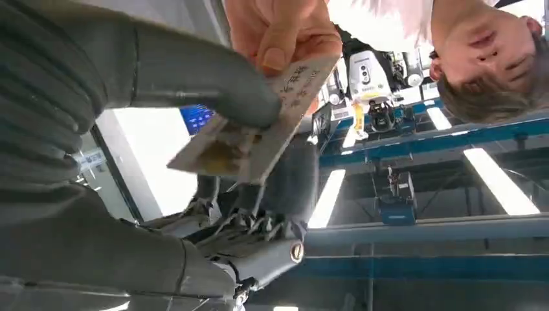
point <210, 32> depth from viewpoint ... 5 feet.
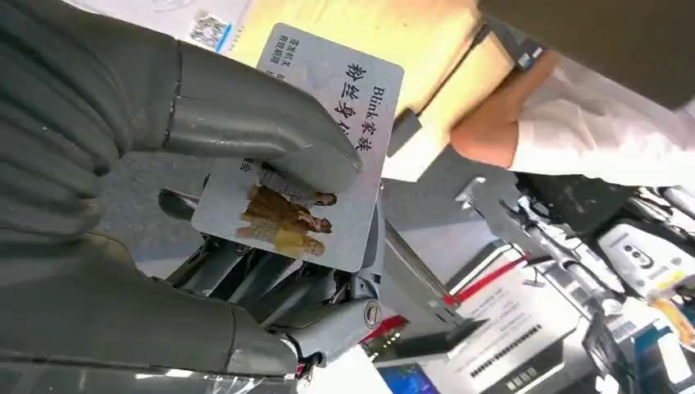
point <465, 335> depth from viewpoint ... 4 feet.
